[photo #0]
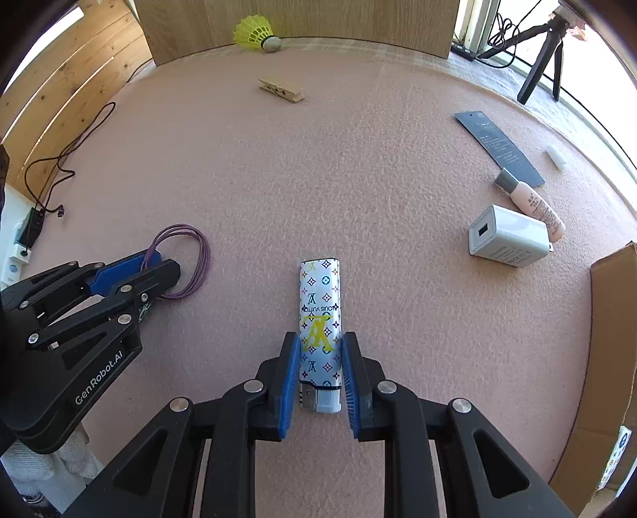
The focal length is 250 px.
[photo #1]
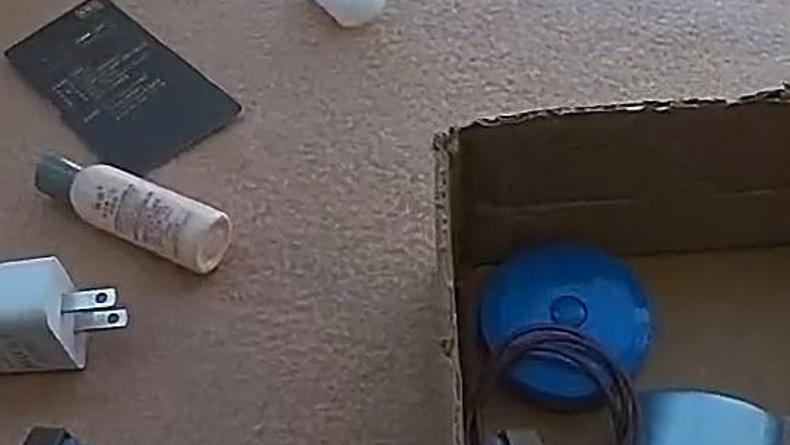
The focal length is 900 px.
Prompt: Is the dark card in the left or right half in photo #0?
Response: right

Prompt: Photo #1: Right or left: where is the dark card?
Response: left

